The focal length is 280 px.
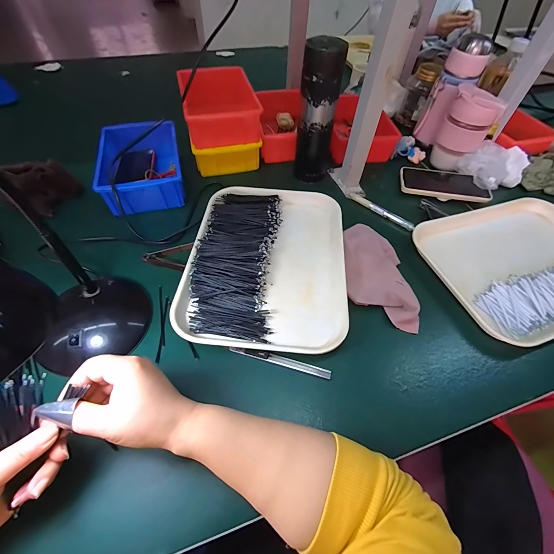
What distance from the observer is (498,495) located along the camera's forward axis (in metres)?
0.440

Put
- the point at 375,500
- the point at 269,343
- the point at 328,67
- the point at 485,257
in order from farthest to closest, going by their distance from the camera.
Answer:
the point at 485,257, the point at 328,67, the point at 269,343, the point at 375,500

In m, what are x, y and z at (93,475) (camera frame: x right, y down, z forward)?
(-0.182, 0.197, 0.280)

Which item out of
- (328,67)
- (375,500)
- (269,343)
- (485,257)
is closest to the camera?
(375,500)

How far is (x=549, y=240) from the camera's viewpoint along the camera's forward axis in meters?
0.479

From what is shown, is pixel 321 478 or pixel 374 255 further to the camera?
pixel 374 255

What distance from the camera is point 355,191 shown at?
54.7cm

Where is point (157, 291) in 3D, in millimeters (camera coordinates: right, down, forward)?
(-172, 20, 407)

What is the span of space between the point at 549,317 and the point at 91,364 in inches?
21.81

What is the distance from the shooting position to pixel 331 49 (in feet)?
1.296

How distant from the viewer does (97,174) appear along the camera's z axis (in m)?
0.458

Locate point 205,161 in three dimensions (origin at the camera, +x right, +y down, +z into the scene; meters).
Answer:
(-0.133, -0.216, 0.531)

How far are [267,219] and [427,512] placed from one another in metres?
0.391

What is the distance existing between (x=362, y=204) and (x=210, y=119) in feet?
0.999

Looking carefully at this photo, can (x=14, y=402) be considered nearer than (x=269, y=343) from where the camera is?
Yes

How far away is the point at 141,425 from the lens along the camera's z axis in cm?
22.3

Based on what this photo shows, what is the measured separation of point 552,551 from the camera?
0.483 meters

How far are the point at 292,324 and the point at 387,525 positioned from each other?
21.8 centimetres

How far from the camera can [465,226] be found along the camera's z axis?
491mm

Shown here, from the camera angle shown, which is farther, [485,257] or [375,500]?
[485,257]

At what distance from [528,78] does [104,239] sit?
2.560 feet

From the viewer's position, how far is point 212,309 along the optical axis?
38.3 cm

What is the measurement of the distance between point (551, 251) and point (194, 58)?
1214 mm
